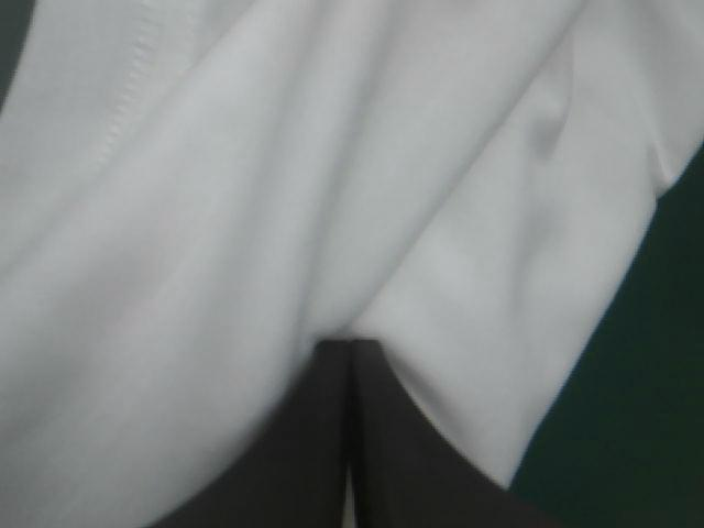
Prompt: Which is closest to the camera between point (547, 172) and point (130, 261)?
Response: Point (130, 261)

Prompt: What depth would a depth sensor at the camera report for point (321, 352)? I need it in mm.
Response: 108 mm

Prompt: So how far away from us is point (102, 395) in this picture? I need it in mm.
Response: 98 mm

Prompt: the camera and point (118, 250) less than 200 mm apart?
Response: Yes

Prompt: depth from camera for point (272, 315)
I need it in mm.
Response: 106 mm

Prompt: Less than 90 mm from the camera: is that where point (385, 173) is?
Response: No

Prompt: How far is point (272, 315) to point (118, 250)? I need it in mm.
Response: 30 mm

Prompt: how far is it point (321, 352) to point (102, 395)
I need it in mm.
Response: 40 mm

